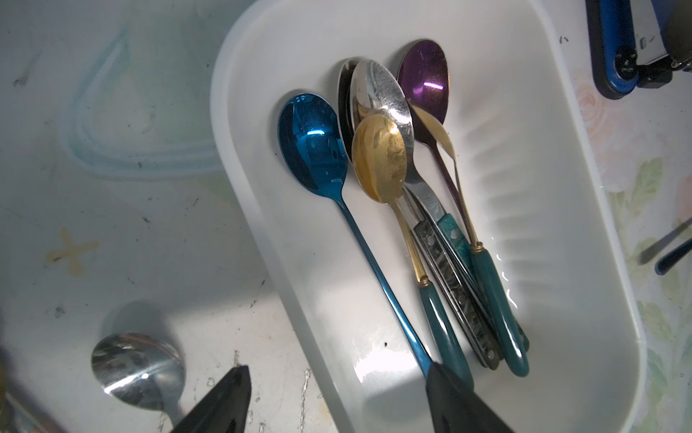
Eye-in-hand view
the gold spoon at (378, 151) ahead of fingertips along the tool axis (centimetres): 7
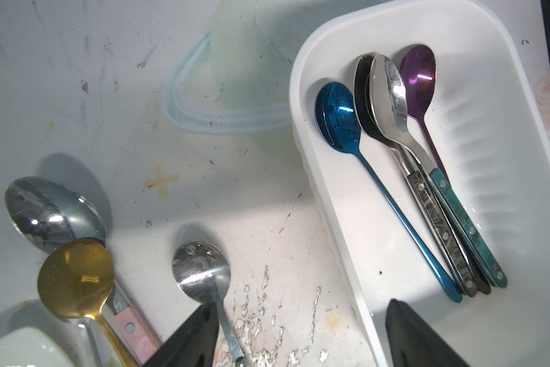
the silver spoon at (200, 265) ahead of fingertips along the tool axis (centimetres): 5
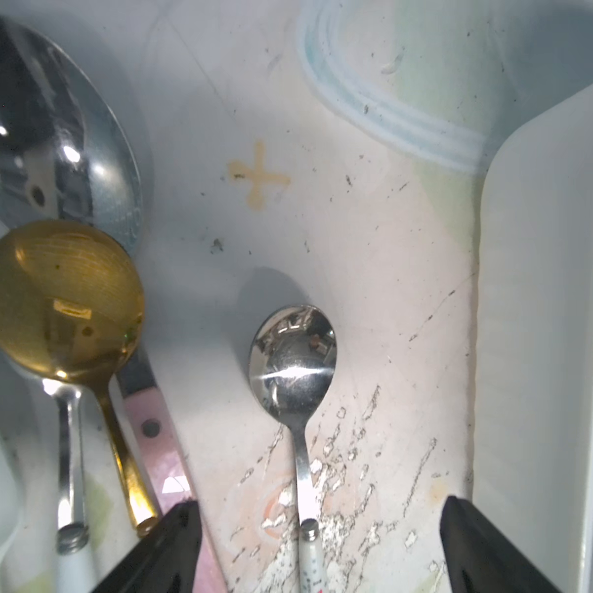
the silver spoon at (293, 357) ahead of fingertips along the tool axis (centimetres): 4
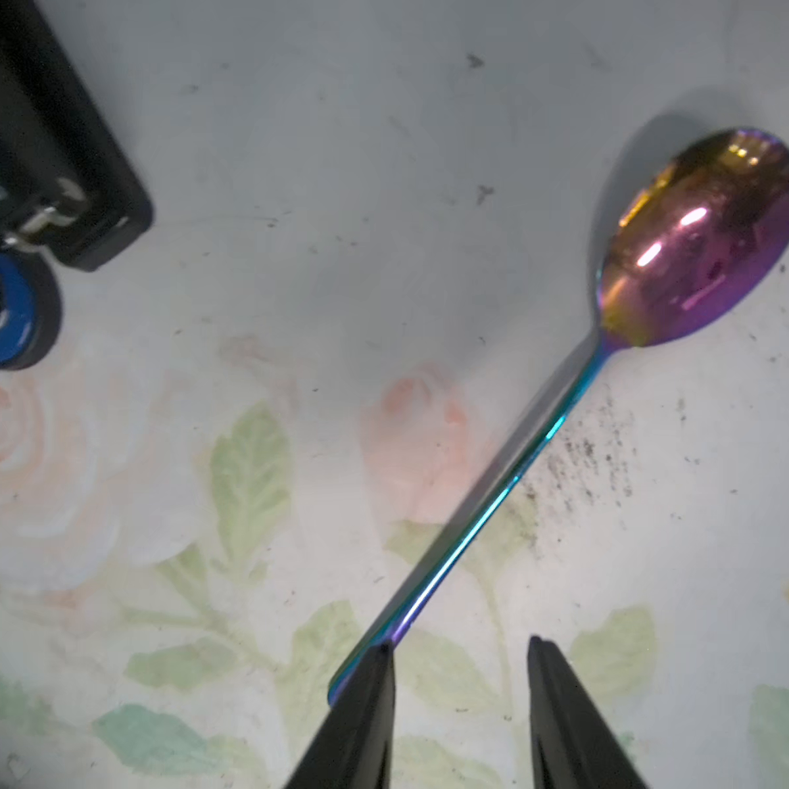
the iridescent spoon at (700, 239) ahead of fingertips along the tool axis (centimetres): 5
